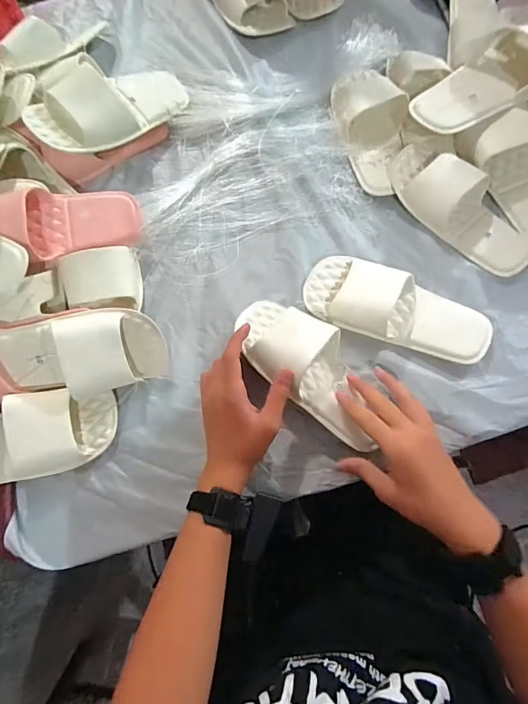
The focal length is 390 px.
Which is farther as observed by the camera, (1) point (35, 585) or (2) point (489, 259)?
(1) point (35, 585)

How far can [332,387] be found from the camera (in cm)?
46.6

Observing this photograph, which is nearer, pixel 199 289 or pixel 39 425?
pixel 39 425

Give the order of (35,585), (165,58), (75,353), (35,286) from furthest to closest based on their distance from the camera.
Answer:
(35,585)
(165,58)
(35,286)
(75,353)

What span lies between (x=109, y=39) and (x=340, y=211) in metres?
0.538

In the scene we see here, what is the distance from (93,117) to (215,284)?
28.4 centimetres

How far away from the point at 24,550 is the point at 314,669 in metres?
0.353

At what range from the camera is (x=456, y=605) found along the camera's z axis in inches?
17.25

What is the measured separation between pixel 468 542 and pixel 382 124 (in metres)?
0.571

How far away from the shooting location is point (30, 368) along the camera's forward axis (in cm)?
47.4

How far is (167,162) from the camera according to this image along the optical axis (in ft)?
1.990

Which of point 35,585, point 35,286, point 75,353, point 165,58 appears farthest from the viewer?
point 35,585

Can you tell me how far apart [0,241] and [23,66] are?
31.2 centimetres

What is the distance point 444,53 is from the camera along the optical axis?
0.631 metres

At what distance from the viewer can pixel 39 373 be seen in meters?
0.479

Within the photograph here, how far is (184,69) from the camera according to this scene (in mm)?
657

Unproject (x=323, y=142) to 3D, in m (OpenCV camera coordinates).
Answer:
(0.091, -0.317, 0.586)

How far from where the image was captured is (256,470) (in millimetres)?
466

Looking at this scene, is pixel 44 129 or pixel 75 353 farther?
pixel 44 129

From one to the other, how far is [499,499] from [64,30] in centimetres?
148.7

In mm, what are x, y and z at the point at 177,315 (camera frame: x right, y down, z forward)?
(-118, -51, 530)

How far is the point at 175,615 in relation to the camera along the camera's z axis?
0.357 metres

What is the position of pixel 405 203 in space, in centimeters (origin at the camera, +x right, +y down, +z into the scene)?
(19.8, -20.7, 54.0)
